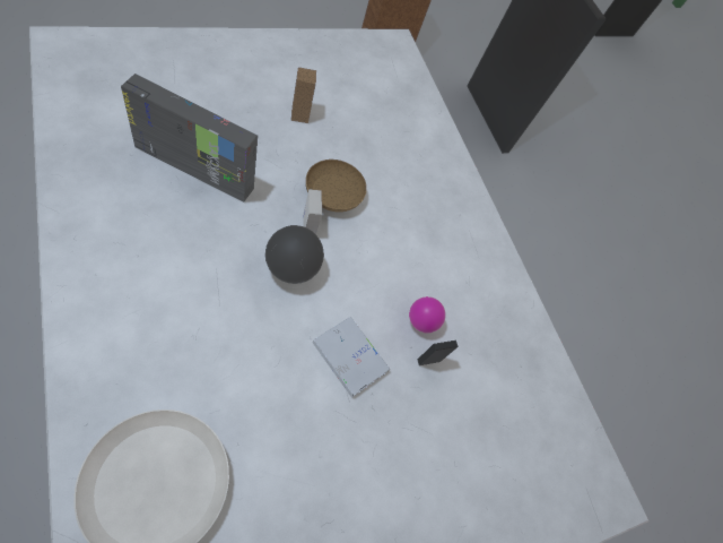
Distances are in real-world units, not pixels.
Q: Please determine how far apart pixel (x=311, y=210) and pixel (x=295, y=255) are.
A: about 0.068 metres
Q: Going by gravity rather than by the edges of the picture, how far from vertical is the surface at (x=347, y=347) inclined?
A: about 90°
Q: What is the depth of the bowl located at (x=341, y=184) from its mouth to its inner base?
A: about 0.017 metres
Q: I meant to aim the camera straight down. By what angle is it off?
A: about 31°
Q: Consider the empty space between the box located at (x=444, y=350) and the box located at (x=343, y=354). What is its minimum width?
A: about 0.038 metres
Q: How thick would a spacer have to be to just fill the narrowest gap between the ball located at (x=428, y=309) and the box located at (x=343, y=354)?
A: about 0.054 metres
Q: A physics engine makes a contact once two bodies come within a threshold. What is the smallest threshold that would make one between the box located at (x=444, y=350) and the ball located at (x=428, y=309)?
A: about 0.023 metres
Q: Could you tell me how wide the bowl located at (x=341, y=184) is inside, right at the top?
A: about 0.078 metres
